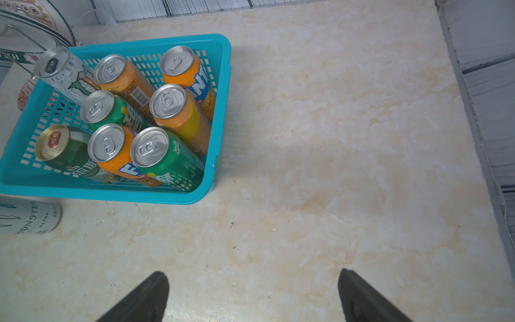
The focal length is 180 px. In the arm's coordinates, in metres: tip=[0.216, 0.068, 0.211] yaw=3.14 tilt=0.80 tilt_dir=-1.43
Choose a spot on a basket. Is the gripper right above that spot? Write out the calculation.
Basket: pixel (111, 196)
Where the gripper would land: (273, 249)
Gap right in the image: about -0.205 m
Gap up in the image: about 0.062 m
Image right, in the arm's axes = (cos(yaw), sin(yaw)) = (cos(3.14), sin(3.14)) = (-1.000, 0.002)
Image up, in the arm's axes = (-sin(yaw), cos(yaw)) = (-0.002, -1.000)
Move = gap right * image right + gap up * image up = -0.205 * (-1.000, 0.002) + 0.062 * (-0.002, -1.000) = (0.205, -0.062) m
Goal = tip + move = (0.216, 0.068) + (0.205, -0.062) = (0.421, 0.006) m
Distance to move = sqrt(0.205^2 + (-0.062)^2) = 0.214 m
Lined up (within 0.02 m)? 0.214 >= 0.02, so no
